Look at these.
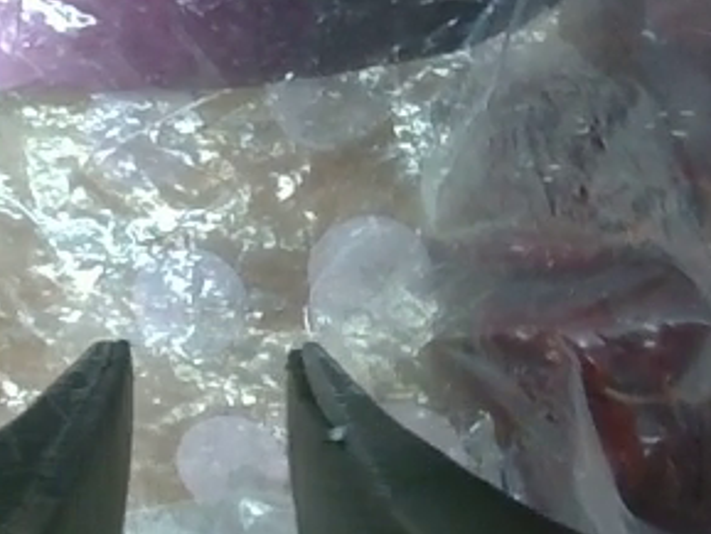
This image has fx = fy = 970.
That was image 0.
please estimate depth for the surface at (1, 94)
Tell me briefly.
The camera is 7.0 inches from the surface at (1, 94).
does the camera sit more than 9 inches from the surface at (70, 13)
no
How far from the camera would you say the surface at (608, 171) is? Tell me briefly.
7.0 inches or so.
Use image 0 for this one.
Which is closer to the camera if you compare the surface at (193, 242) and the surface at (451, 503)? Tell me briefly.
The surface at (451, 503) is closer.
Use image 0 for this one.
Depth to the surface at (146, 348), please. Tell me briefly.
It's roughly 8.5 inches from the lens.
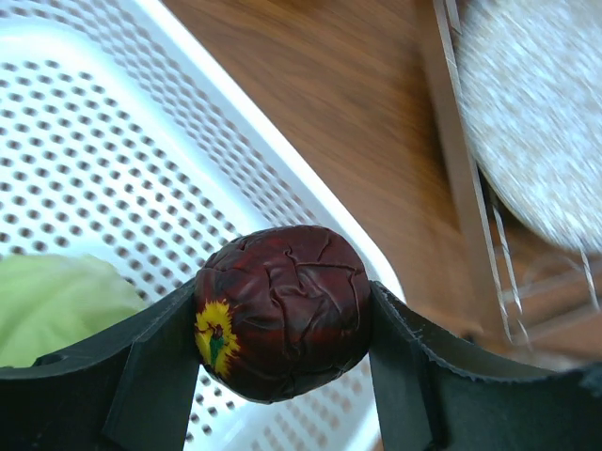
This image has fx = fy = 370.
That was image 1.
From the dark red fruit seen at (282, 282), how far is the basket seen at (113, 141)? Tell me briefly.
Roughly 7.9 inches.
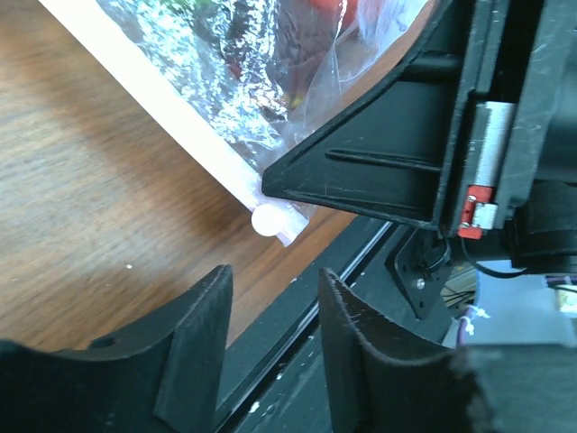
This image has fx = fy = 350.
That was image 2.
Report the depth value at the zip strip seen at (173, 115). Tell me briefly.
I'd estimate 6.1 inches.
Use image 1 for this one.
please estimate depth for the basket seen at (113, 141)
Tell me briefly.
Roughly 9.8 inches.
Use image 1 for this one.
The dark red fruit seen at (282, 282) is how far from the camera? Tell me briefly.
The camera is 4.3 inches from the dark red fruit seen at (282, 282).
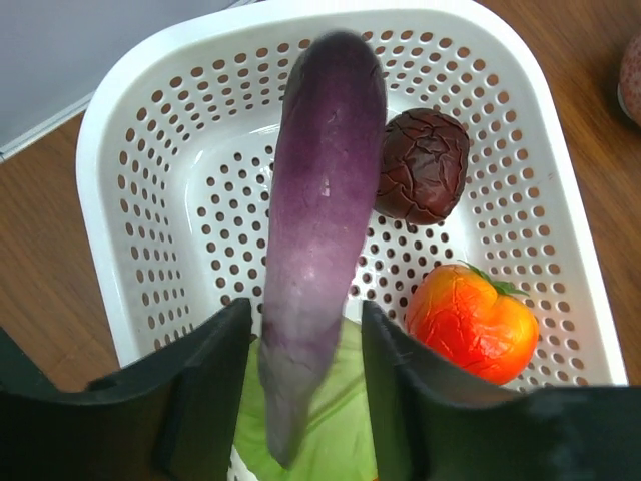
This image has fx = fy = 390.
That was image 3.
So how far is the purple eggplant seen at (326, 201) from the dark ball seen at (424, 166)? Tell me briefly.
About 4.2 inches apart.
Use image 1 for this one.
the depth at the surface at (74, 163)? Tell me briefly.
Roughly 9.4 inches from the viewpoint.
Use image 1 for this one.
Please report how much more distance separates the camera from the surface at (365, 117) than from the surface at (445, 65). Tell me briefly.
1.7 inches, approximately.
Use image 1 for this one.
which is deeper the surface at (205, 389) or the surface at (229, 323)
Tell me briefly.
I'd go with the surface at (205, 389).
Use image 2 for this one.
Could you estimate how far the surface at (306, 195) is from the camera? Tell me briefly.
I'd say 6.2 inches.
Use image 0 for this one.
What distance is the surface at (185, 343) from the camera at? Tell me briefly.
I'd estimate 8.4 inches.
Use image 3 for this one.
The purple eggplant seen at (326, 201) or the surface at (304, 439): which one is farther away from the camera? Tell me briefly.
It's the surface at (304, 439).
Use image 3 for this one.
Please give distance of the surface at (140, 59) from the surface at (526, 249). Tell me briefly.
~9.2 inches
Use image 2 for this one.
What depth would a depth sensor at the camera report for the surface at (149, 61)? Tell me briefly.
It's roughly 5.7 inches from the lens.
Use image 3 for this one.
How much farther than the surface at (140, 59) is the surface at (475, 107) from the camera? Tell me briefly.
2.7 inches.
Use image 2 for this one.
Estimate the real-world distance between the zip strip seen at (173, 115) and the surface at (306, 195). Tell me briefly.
The distance is about 2.7 inches.
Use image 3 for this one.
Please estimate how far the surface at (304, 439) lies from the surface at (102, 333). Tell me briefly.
~6.0 inches
